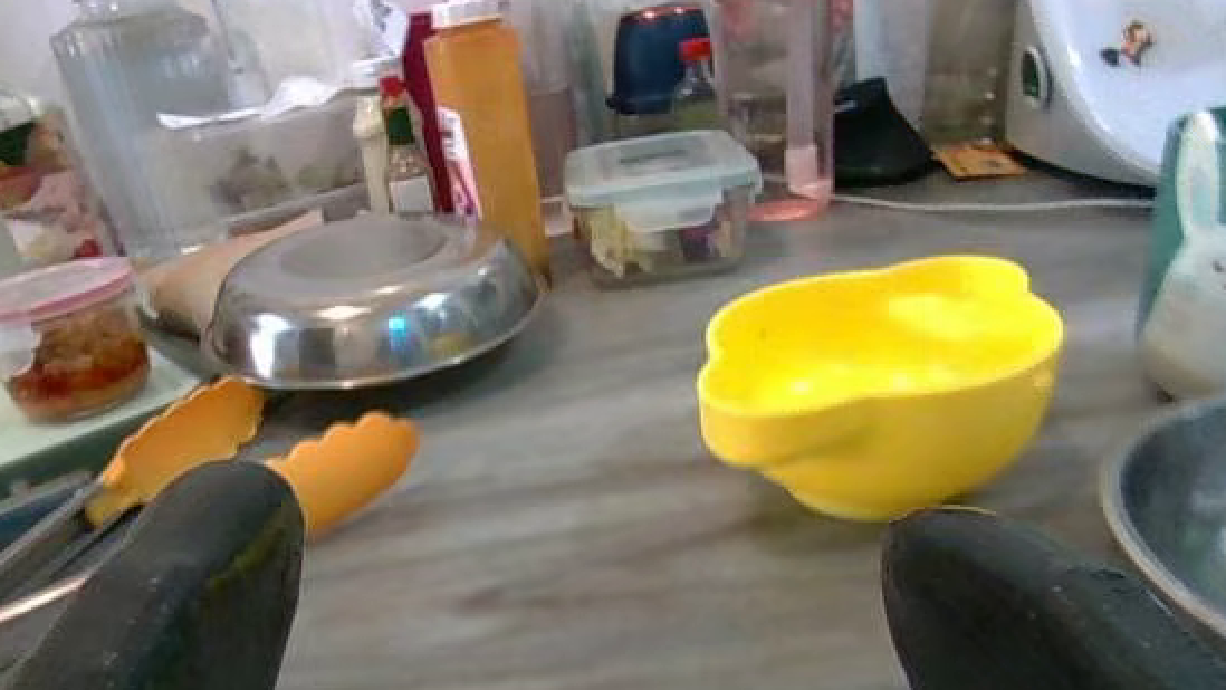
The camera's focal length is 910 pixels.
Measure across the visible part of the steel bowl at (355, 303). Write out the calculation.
Actual span ~ 16.7 cm
Opposite edges: (203, 342), (524, 261)
Apparent span = sqrt((524 - 203)**2 + (342 - 261)**2) = 331 px
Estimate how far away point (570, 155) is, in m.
0.61
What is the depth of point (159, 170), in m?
0.75
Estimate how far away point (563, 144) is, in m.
0.65
